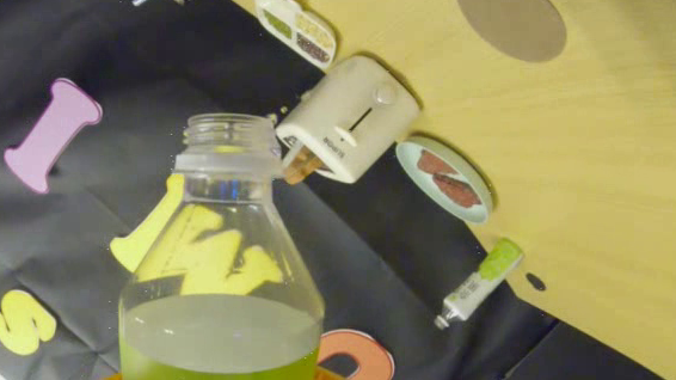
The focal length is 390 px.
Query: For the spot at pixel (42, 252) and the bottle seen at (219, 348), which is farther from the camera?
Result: The spot at pixel (42, 252) is the farther one.
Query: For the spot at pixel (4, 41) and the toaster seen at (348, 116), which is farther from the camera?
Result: The spot at pixel (4, 41) is the farther one.
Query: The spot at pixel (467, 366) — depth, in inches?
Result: Approximately 31.5 in.
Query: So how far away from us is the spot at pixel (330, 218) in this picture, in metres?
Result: Looks like 0.696 m.
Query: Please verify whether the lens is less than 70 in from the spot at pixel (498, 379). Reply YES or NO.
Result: YES
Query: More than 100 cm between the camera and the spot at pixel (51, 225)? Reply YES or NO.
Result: NO
